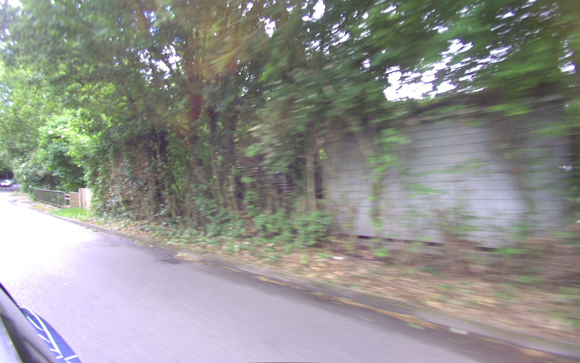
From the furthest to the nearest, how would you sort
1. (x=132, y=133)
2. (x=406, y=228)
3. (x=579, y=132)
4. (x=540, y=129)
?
(x=132, y=133) > (x=406, y=228) > (x=540, y=129) > (x=579, y=132)

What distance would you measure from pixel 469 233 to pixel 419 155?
1232mm

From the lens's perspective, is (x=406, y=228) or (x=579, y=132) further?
(x=406, y=228)

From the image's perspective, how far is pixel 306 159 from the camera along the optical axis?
5527 millimetres

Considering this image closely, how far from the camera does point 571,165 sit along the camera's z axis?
3.38 metres

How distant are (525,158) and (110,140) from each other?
38.0ft

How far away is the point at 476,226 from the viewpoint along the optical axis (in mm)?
3523

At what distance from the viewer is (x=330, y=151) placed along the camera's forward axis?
4.77 metres

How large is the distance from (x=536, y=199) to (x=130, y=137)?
998 cm

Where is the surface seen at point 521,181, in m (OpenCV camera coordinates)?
(2.58, 0.01, 3.29)

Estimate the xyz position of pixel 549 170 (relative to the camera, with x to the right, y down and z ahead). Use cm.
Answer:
(296, -11, 337)

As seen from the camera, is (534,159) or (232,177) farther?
(232,177)

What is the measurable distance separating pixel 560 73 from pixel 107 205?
530 inches

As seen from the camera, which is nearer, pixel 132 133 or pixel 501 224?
pixel 501 224

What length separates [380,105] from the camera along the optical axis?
4289 millimetres

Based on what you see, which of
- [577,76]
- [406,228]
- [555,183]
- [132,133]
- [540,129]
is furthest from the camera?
[132,133]

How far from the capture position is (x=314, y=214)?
17.5ft

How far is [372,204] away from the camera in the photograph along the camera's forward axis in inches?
210

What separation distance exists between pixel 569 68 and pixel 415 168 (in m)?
1.82

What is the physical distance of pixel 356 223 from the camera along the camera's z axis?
5498 millimetres

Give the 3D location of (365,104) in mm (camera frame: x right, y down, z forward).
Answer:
(1133, -1039, 4252)

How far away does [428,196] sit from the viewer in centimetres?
474

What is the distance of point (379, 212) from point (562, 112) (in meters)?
2.34
